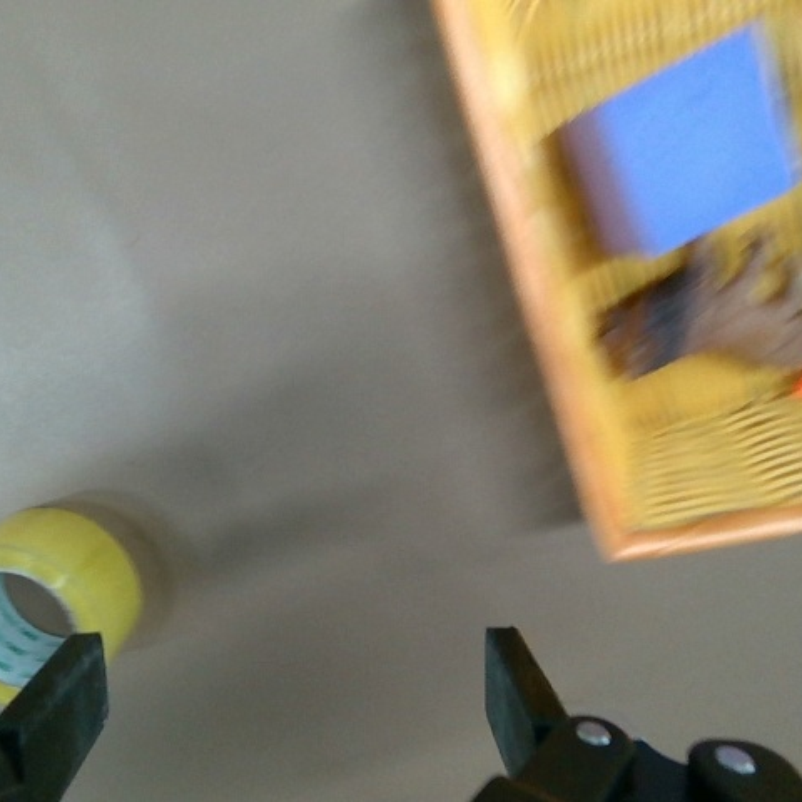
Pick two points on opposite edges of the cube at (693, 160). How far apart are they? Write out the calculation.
Actual size ~ 6.2 cm
Edges: (652, 77), (725, 223)
Apparent size = sqrt((725 - 652)**2 + (223 - 77)**2) = 163 px
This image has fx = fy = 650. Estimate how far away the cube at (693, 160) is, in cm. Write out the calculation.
Depth = focal length * actual size / apparent size = 650 * 6.2 / 163 = 24.7 cm
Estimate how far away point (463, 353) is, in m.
0.334
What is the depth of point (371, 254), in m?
0.327
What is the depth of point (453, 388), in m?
0.339
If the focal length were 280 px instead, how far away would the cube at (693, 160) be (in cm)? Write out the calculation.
Depth = focal length * actual size / apparent size = 280 * 6.2 / 163 = 10.7 cm
